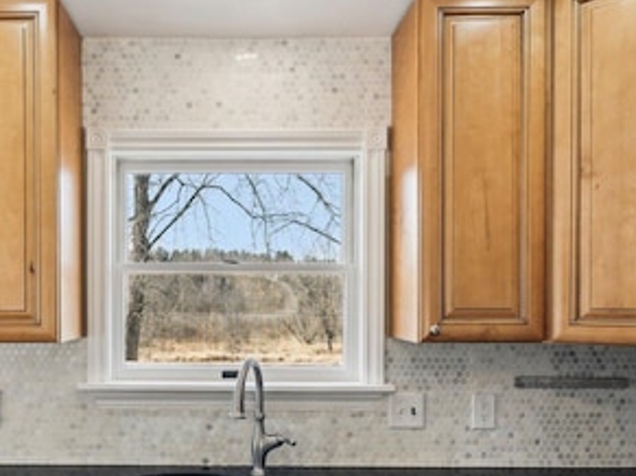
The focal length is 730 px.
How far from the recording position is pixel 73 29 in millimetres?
2281

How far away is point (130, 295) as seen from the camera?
7.96ft

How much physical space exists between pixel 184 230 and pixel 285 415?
0.72 metres

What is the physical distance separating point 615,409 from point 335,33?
4.92 feet

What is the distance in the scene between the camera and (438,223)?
211 cm

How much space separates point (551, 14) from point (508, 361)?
1.03 metres

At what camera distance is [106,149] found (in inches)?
92.6

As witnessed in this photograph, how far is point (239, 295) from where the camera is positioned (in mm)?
2496

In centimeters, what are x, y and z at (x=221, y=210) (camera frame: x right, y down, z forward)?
(-34, -9, 251)

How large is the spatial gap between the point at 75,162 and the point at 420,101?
1.04m

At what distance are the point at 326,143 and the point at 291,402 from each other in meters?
0.86

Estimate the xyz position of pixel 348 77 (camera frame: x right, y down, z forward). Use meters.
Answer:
(0.08, -0.51, 2.49)

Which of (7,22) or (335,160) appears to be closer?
(7,22)

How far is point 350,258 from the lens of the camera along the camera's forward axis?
2535 mm

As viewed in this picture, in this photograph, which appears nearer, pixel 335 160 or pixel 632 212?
pixel 632 212

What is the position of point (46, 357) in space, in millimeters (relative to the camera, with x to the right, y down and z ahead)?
(-892, 388, 2266)

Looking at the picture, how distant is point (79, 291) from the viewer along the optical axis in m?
2.25

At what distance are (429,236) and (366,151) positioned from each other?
48 cm

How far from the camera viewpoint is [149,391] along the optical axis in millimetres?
2283

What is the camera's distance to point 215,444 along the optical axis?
7.60 feet

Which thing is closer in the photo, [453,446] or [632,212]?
[632,212]
